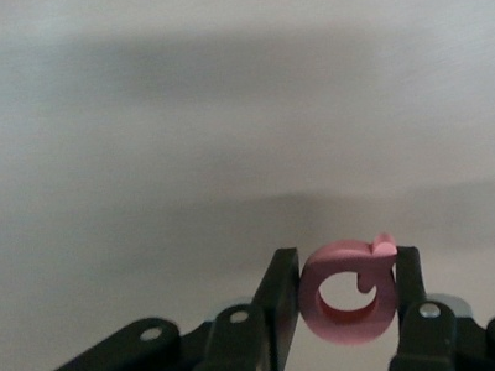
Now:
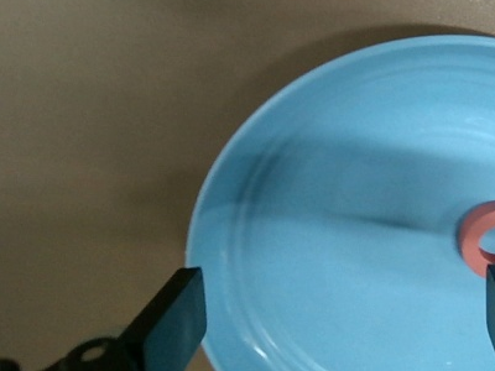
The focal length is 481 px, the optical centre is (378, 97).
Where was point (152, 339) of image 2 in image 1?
on the gripper
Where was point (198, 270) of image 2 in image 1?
on the gripper
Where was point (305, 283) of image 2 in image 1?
out of view
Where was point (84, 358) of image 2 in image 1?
on the gripper
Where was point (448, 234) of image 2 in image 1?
out of view
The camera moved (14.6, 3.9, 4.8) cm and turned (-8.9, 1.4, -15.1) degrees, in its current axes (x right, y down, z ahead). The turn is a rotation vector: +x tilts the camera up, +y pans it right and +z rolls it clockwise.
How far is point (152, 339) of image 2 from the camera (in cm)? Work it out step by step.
Same point in image 1: it moves with the camera, so can't triangulate
Depth ≈ 11.4 cm
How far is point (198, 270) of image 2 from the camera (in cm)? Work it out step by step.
Same point in image 1: it moves with the camera, so can't triangulate
Depth ≈ 14.5 cm
